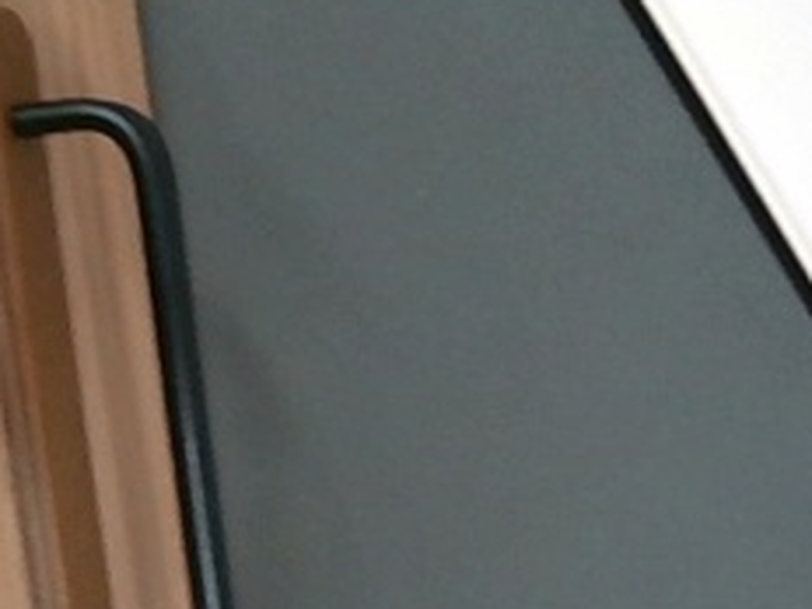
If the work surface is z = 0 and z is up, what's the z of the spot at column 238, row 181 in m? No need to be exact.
0.00

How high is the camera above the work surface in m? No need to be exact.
0.41

